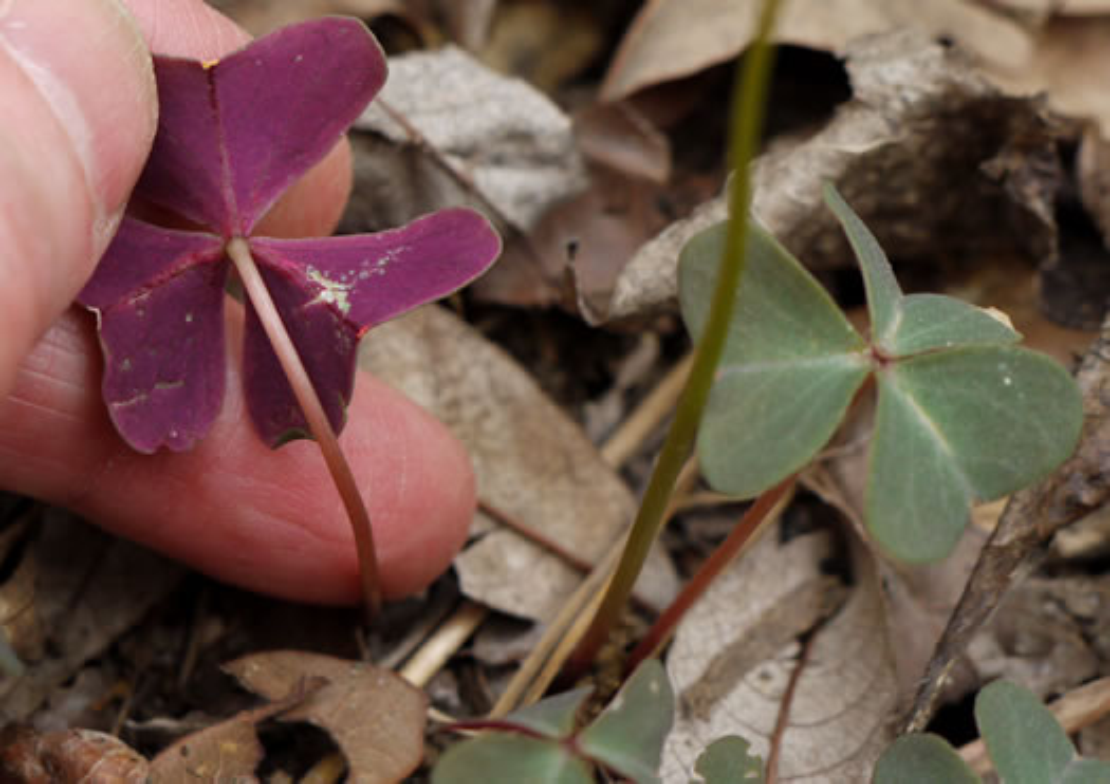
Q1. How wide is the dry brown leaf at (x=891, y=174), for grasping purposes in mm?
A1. around 18 mm

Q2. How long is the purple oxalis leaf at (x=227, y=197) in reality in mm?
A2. around 30 mm

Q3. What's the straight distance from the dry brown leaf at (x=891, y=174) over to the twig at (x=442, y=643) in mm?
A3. around 53 mm

